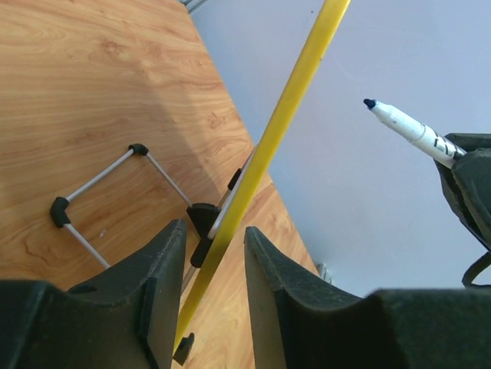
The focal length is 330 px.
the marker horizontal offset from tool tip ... Right: 101 millimetres
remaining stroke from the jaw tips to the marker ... 29 millimetres
